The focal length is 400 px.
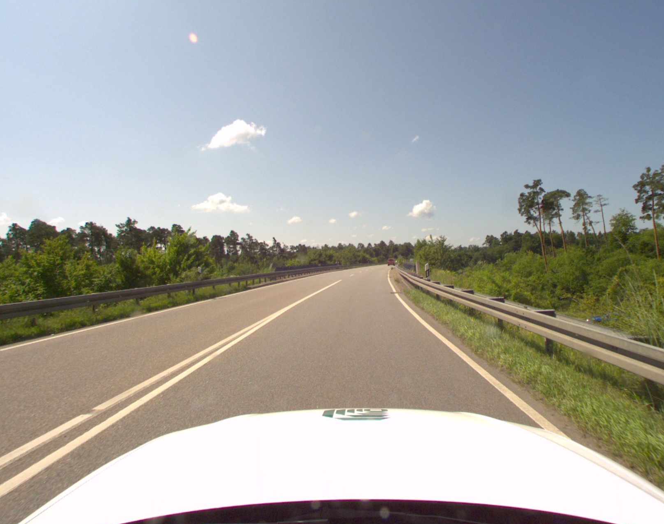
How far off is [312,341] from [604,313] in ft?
21.8

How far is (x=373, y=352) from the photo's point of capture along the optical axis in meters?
6.56

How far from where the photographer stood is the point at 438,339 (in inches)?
291

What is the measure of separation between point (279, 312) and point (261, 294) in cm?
715

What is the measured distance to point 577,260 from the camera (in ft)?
209

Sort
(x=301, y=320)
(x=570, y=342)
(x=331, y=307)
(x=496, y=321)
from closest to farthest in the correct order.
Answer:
(x=570, y=342)
(x=496, y=321)
(x=301, y=320)
(x=331, y=307)

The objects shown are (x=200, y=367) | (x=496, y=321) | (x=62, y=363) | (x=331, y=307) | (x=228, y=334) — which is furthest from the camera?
(x=331, y=307)

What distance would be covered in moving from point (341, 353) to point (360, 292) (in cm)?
1231

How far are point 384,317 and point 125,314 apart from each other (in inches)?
297

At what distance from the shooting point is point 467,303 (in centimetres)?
862

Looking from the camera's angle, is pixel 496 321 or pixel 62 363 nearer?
pixel 62 363

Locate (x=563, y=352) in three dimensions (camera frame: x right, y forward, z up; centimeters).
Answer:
(333, 561, -128)

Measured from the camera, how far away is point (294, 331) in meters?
8.62

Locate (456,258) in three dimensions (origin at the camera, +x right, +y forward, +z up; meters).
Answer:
(21.98, 69.31, 0.49)

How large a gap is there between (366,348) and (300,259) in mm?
70592

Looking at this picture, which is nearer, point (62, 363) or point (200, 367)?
point (200, 367)

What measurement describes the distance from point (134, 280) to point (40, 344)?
14934 mm

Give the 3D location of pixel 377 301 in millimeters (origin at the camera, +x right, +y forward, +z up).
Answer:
(1696, 14597, -1422)

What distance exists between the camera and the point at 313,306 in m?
13.3

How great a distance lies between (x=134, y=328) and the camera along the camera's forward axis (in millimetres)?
9843

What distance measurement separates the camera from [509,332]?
686cm

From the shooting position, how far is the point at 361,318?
34.5 feet

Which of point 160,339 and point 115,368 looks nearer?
point 115,368
